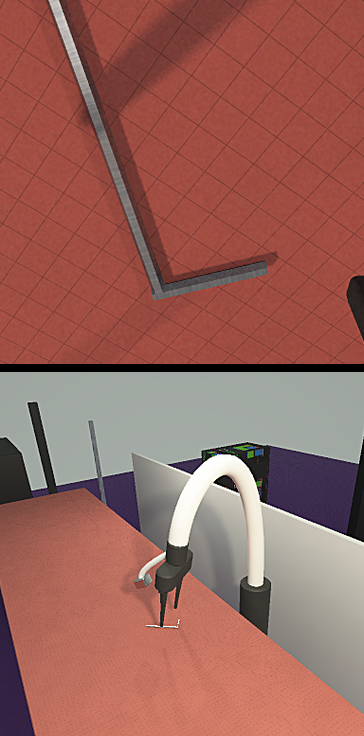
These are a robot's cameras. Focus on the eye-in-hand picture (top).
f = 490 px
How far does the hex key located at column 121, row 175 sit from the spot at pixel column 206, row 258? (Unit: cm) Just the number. 3.3
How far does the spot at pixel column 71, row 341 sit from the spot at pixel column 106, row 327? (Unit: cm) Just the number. 1.1
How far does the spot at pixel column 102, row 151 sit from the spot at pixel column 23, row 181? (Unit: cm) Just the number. 2.2
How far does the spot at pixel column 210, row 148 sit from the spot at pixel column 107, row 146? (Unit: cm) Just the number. 2.4
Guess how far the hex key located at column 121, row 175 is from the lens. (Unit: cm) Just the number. 11.5
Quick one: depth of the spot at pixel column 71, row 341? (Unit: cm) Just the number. 14.0
